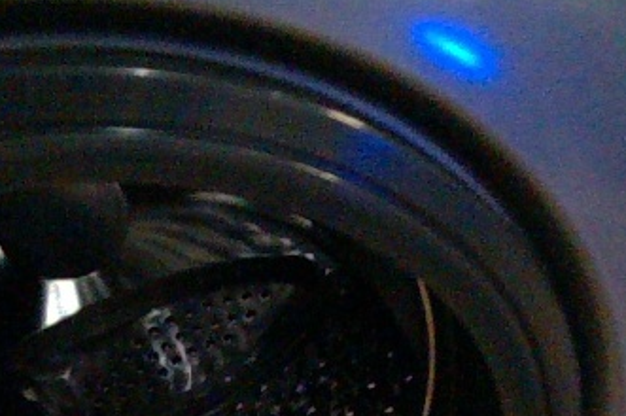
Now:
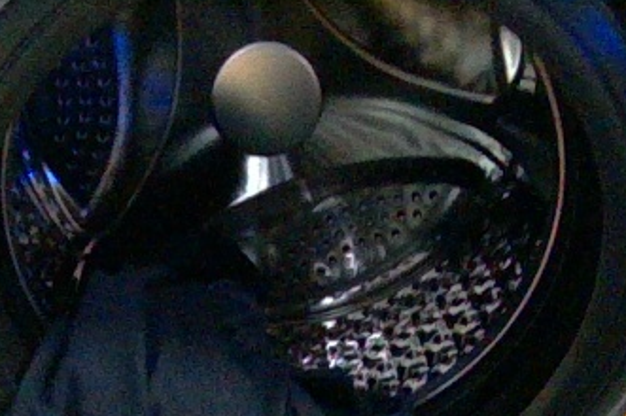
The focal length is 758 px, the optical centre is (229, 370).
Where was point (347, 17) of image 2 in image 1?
hidden
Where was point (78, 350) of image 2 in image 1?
out of view
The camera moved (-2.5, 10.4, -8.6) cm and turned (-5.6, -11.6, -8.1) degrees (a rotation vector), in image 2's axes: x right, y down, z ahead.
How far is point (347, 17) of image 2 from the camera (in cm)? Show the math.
Match in image 1: hidden, so can't triangulate
Estimated depth ≈ 71.1 cm
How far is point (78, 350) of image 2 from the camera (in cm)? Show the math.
Match in image 1: out of view, so can't triangulate
Estimated depth ≈ 43.9 cm
